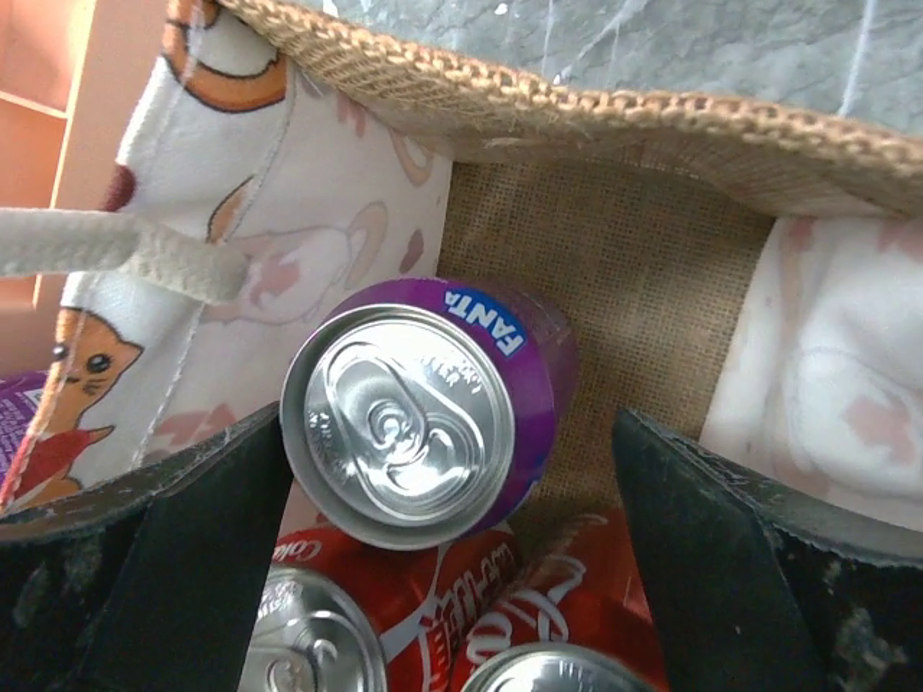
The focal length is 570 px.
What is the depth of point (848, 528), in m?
0.08
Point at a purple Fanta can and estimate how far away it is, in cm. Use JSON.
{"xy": [427, 395], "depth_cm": 11.7}
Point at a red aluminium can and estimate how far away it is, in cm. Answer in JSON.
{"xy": [579, 597], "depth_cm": 13.4}
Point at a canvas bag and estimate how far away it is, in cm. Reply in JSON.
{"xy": [629, 205], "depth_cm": 20.8}
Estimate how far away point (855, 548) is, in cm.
6.5
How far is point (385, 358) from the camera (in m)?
0.12
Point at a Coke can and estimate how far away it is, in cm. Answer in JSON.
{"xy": [356, 616], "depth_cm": 12.9}
